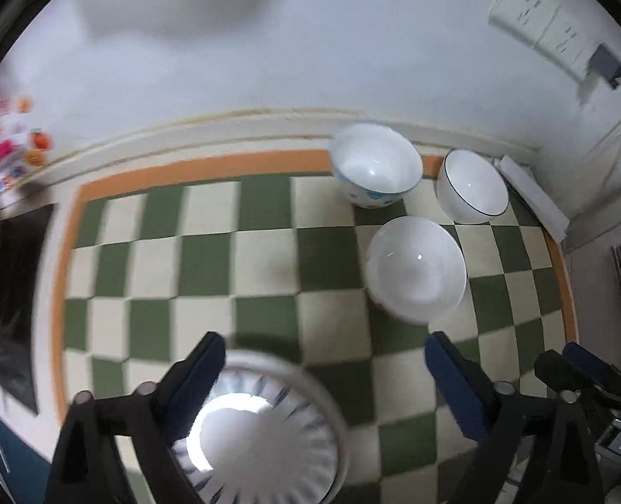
Going by depth from the camera, is the ribbed plate at (261, 437) the nearer one relative to the point at (394, 227)? True or false?
true
Can you measure the point at (472, 242) to the ribbed plate at (261, 437)? A rough figure will do.
A string stretched from the point at (472, 242) to the ribbed plate at (261, 437) would measure 15in.
Depth of the point at (401, 400) from the viewer? A rough figure will do.
The camera sees the point at (401, 400) at a depth of 10in.
Along the viewing direction, how far away is the point at (126, 138)? A rough figure will do.
In this image, the depth of the point at (126, 138) is roughly 13in.
